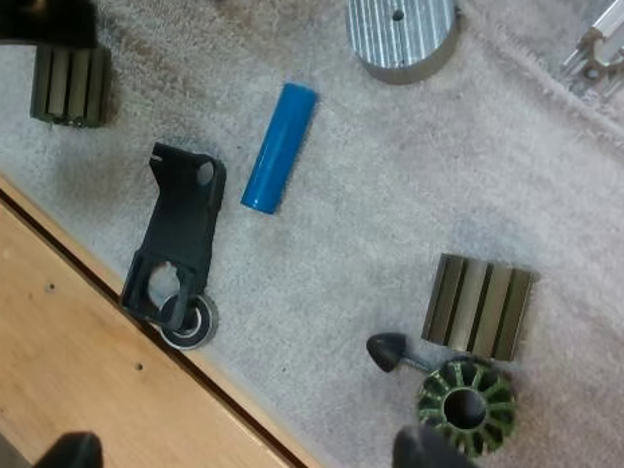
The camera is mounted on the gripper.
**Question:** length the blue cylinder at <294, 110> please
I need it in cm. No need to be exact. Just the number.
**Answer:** 6

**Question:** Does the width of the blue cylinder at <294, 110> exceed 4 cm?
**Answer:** No

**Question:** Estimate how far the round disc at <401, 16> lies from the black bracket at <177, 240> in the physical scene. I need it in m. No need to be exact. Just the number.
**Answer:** 0.15

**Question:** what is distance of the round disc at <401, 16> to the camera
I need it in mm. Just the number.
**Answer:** 376

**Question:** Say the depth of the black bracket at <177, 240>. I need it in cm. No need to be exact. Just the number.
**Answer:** 42

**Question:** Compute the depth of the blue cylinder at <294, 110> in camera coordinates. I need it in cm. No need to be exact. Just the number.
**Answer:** 41

